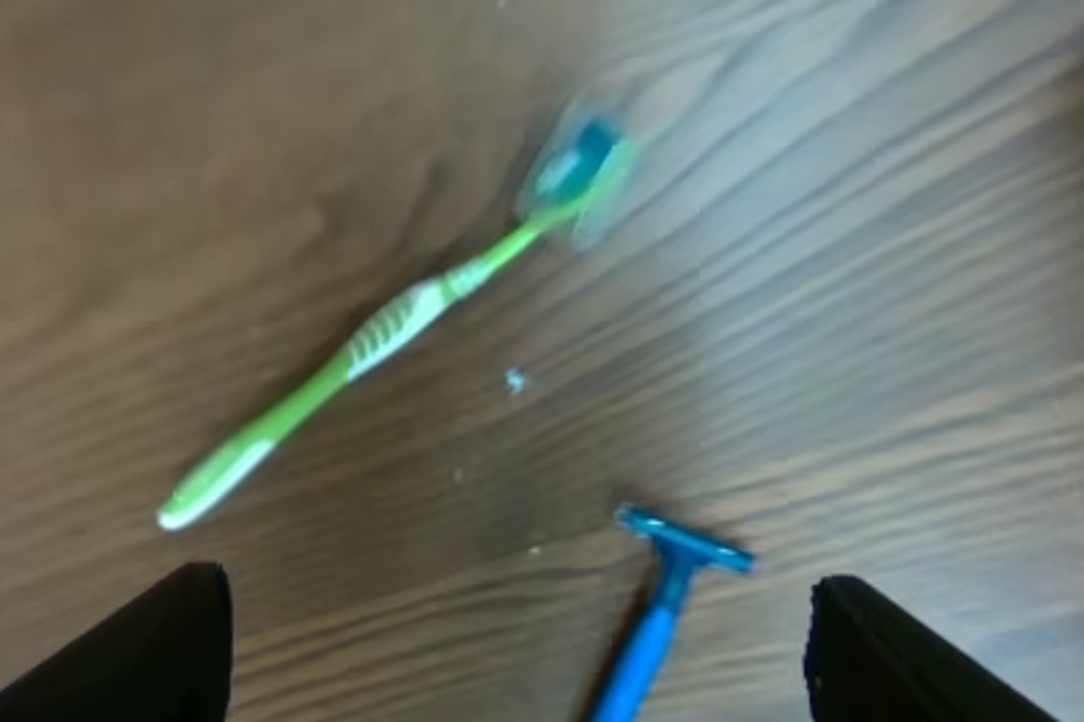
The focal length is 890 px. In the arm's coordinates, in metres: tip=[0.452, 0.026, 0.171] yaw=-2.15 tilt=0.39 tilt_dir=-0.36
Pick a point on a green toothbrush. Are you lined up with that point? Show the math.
Green toothbrush: at (583, 168)
Spot straight below the gripper: (578, 358)
Offset right in the image: about 0.001 m
Offset up in the image: about 0.058 m
Image right, in the arm's axes = (cos(yaw), sin(yaw)) = (cos(-2.15), sin(-2.15)) = (-0.547, -0.837)
Image up, in the arm's axes = (-sin(yaw), cos(yaw)) = (0.837, -0.547)
Move = offset right * image right + offset up * image up = 0.001 * (-0.547, -0.837) + 0.058 * (0.837, -0.547) = (0.048, -0.033) m
Goal = tip + move = (0.452, 0.026) + (0.048, -0.033) = (0.500, -0.007) m
Distance to move = sqrt(0.048^2 + (-0.033)^2) = 0.058 m
Lined up (within 0.02 m)? 0.058 >= 0.02, so no
